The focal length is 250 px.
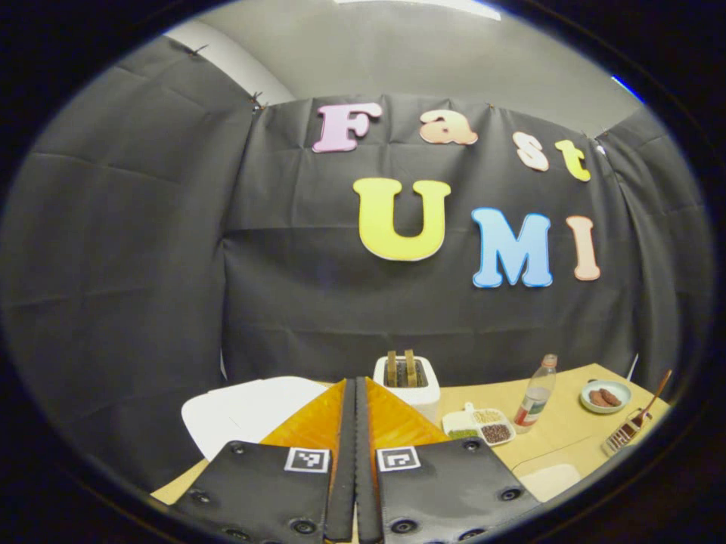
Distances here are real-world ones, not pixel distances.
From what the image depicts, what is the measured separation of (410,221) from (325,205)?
1.017 ft

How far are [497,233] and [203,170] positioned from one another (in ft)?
3.75

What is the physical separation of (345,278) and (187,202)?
66.4 cm

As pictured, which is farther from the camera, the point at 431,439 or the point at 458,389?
the point at 458,389

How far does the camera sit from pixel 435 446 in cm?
6.1

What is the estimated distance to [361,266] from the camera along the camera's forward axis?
2.646ft

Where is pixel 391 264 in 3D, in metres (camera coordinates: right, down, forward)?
(0.095, -0.027, 0.799)

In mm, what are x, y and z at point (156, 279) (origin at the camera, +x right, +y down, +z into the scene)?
(-650, 25, 554)

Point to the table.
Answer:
(558, 446)

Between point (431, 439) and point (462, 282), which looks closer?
point (431, 439)

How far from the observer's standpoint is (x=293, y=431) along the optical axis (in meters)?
0.08

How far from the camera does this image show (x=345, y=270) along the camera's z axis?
810 mm

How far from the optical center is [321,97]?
933 mm

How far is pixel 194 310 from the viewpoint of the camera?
0.71 m

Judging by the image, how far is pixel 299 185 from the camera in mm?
863

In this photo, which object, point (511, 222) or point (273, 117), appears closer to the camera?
point (511, 222)

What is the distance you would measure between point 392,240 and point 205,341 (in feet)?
2.66

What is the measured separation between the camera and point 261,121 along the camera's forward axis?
93.2cm
